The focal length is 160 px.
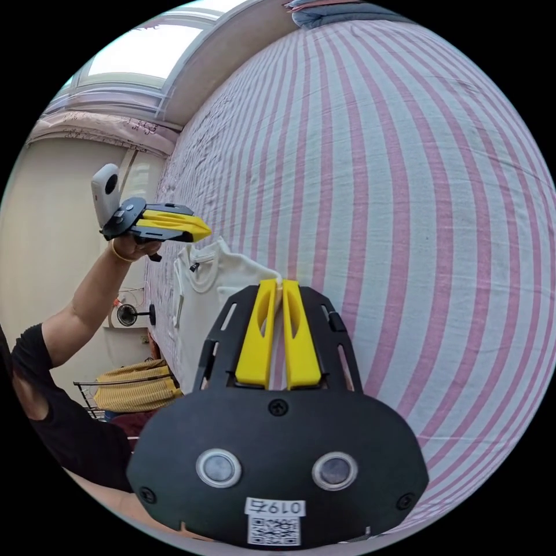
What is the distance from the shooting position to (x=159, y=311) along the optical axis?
1083mm

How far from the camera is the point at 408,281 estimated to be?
123 millimetres

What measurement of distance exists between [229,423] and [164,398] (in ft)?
5.087

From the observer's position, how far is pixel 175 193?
842mm

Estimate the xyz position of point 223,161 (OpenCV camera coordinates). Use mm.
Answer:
(-165, -347, 375)

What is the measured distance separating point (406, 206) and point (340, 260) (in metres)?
0.091

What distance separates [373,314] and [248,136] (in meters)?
0.452

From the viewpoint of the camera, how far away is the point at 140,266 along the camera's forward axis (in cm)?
156.3

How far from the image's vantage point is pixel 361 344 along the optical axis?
0.496 feet

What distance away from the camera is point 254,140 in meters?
0.283

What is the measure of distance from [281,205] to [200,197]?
0.398m

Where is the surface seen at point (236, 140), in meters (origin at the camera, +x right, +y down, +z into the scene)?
(-0.125, -0.395, 0.341)

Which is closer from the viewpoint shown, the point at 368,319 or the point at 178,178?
the point at 368,319

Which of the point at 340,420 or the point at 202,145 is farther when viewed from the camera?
the point at 202,145

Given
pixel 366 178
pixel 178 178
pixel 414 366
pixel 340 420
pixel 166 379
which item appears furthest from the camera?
pixel 166 379

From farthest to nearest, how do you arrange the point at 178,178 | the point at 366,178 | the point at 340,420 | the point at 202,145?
the point at 178,178 > the point at 202,145 > the point at 366,178 > the point at 340,420

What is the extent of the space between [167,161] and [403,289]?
101.84 inches

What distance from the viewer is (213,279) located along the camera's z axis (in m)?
0.377

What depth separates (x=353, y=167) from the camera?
0.504ft

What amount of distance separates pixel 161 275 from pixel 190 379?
0.754 meters

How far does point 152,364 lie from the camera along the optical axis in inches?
50.90

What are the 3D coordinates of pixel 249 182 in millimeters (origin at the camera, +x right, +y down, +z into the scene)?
(-62, -200, 288)
